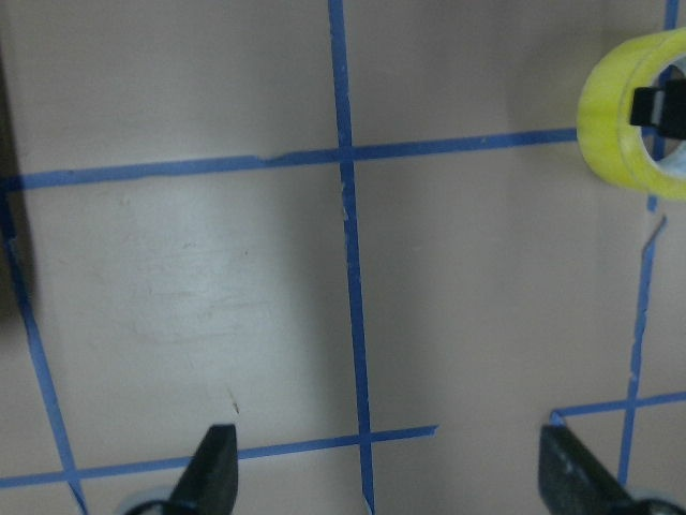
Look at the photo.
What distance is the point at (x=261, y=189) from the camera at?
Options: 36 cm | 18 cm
36 cm
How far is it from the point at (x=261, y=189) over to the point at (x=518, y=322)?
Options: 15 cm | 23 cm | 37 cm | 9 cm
23 cm
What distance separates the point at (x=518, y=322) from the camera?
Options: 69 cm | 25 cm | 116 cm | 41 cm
41 cm
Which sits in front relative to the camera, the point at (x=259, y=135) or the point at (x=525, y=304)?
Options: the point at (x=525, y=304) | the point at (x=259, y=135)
the point at (x=259, y=135)
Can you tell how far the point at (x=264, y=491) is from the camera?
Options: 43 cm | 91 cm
43 cm
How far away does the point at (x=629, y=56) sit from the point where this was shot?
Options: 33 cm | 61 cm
33 cm
